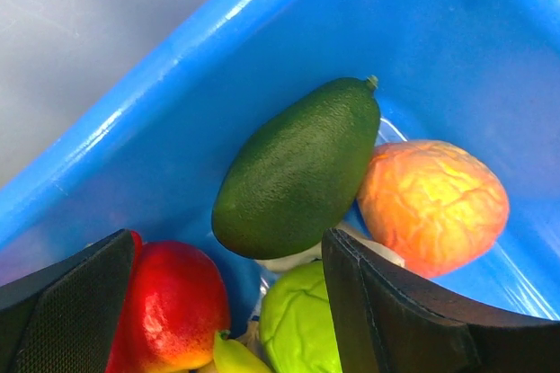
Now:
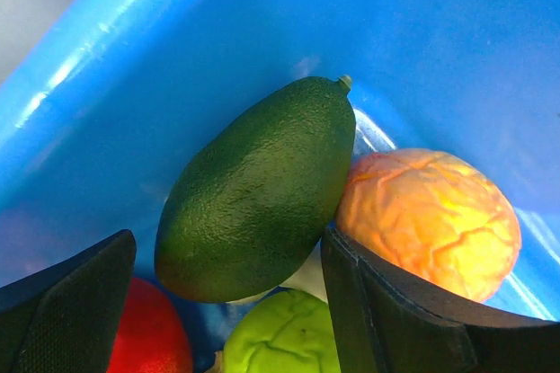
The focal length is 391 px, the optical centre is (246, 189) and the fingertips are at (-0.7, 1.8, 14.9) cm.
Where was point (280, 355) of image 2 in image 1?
[316, 301]
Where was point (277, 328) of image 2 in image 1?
[314, 282]
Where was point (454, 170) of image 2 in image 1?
[453, 150]
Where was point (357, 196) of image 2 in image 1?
[378, 169]
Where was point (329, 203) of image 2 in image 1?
[354, 179]
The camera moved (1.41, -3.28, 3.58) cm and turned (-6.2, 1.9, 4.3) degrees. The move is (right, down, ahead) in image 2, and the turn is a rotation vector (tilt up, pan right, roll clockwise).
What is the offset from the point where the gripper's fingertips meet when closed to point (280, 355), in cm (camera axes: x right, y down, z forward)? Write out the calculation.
In image 1: (316, 301)
Lens distortion: small
Without the rotation = (316, 301) rotated by (6.2, -1.9, -4.3) degrees = (308, 251)
Shift in y = 251 - 355 = -104 px
Pixels from centre = 251 - 189 = 62 px
Depth = (focal length · move down - pixels from centre · move ahead) / shift = (391 · (-3.28) - 62 · 3.58) / (-104) = (-1282.48 - 221.96) / (-104) = -1504.44 / (-104) = 14.5 cm
Right of the camera = (x - centre x) · depth / focal length = (280 - 246) · 14.5 / 391 = 1.3 cm
Down from the camera = (y - centre y) · depth / focal length = (355 - 189) · 14.5 / 391 = 6.2 cm
From the fingertips = (right, down, depth) - fingertips = (1.3, 6.2, 14.5) - (-0.7, 1.8, 14.9) = (2.0, 4.4, -0.4) cm
Between the fingers? no
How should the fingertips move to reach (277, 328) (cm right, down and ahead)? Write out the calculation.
In image 1: (314, 282)
Lens distortion: small
Without the rotation = (314, 282) rotated by (6.2, -1.9, -4.3) degrees = (305, 233)
Shift in y = 233 - 328 = -95 px
Pixels from centre = 233 - 189 = 44 px
Depth = (focal length · move down - pixels from centre · move ahead) / shift = (391 · (-3.28) - 44 · 3.58) / (-95) = (-1282.48 - 157.52) / (-95) = -1440 / (-95) = 15.2 cm
Right of the camera = (x - centre x) · depth / focal length = (277 - 246) · 15.2 / 391 = 1.2 cm
Down from the camera = (y - centre y) · depth / focal length = (328 - 189) · 15.2 / 391 = 5.4 cm
From the fingertips = (right, down, depth) - fingertips = (1.2, 5.4, 15.2) - (-0.7, 1.8, 14.9) = (1.9, 3.6, 0.3) cm
Between the fingers? no
